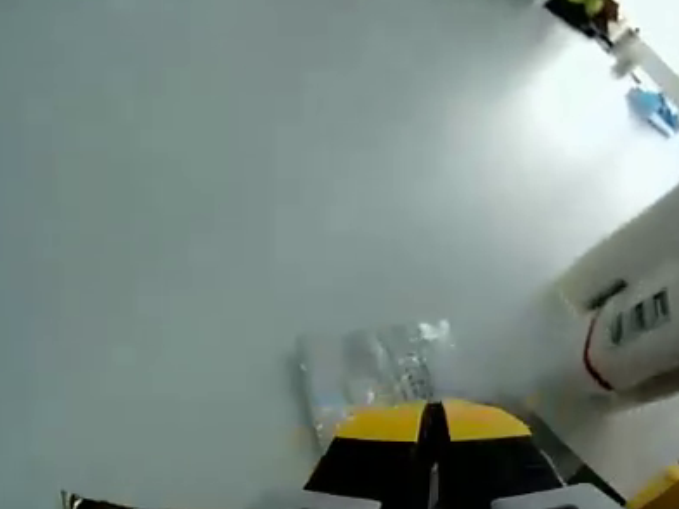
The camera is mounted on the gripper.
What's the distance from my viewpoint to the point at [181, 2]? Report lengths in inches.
8.3 inches
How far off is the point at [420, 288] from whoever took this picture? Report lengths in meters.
0.150 meters
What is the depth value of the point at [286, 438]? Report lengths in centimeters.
10.7 centimeters
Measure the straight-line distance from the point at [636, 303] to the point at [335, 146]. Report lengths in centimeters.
15.2 centimeters
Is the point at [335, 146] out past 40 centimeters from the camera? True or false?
false
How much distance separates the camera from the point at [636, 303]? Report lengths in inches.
3.9 inches
